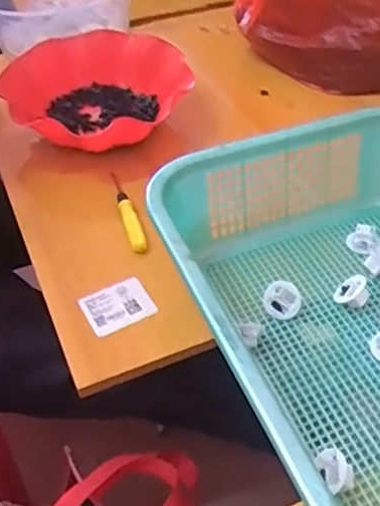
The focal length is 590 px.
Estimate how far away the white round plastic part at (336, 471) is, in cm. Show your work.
Edges: (325, 448), (348, 490)
True size: about 3.4 cm
Apparent size = sqrt((348 - 325)^2 + (490 - 448)^2) = 48 px
Depth = focal length * true size / apparent size = 590 * 3.4 / 48 = 41.8 cm
